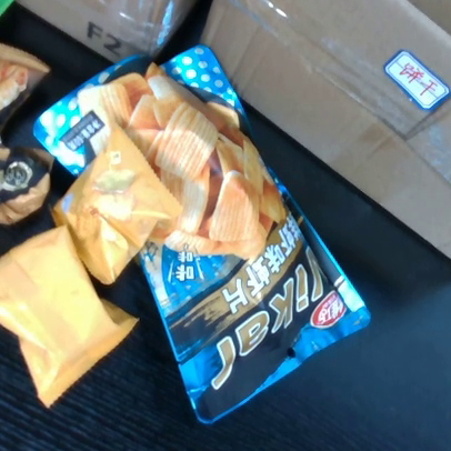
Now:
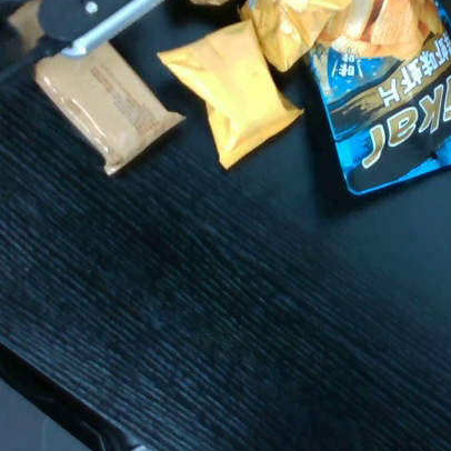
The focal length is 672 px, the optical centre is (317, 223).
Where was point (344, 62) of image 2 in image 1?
[182, 263]
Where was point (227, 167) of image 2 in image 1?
[48, 403]
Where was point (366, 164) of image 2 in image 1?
[216, 385]
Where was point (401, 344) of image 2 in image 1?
out of view
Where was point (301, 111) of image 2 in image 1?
[136, 320]
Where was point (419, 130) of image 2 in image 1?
[272, 331]
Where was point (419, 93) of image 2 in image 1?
[268, 294]
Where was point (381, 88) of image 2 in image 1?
[226, 290]
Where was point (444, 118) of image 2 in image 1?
[298, 308]
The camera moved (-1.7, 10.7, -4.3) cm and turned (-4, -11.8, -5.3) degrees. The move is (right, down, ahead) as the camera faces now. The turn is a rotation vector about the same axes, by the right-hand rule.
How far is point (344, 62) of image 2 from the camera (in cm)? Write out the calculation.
Match in image 1: (182, 263)
Lens distortion: small
Without the rotation = (182, 263) rotated by (4, 11.8, 5.3) degrees = (321, 210)
Disparity in y = 210 - 62 = 148 px
Pixels from centre = 210 - 223 = -13 px
Depth = (focal length × move down - pixels from centre × move ahead) / disparity = (672 × 10.7 - (-13) × (-4.3)) / 148 = (7190.4 - 55.9) / 148 = 7134.5 / 148 = 48.2 cm
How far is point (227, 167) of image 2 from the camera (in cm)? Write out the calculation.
Match in image 1: (48, 403)
Lens distortion: small
Without the rotation = (48, 403) rotated by (4, 11.8, 5.3) degrees = (189, 327)
Disparity in y = 327 - 167 = 160 px
Pixels from centre = 327 - 223 = 104 px
Depth = (focal length × move down - pixels from centre × move ahead) / disparity = (672 × 10.7 - 104 × (-4.3)) / 160 = (7190.4 - (-447.2)) / 160 = 7637.6 / 160 = 47.7 cm
